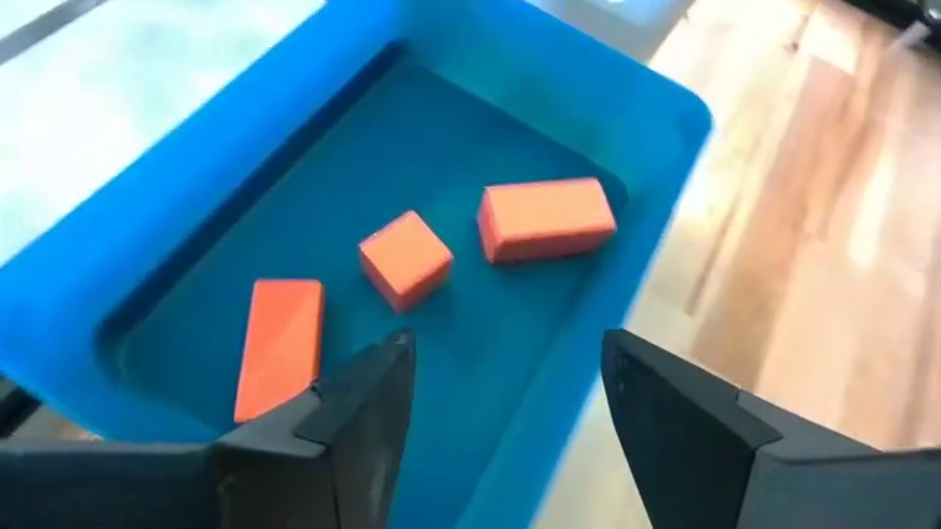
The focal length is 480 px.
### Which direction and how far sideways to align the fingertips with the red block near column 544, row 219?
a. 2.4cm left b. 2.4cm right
b.

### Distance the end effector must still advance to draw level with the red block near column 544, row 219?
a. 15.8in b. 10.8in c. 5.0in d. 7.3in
c.

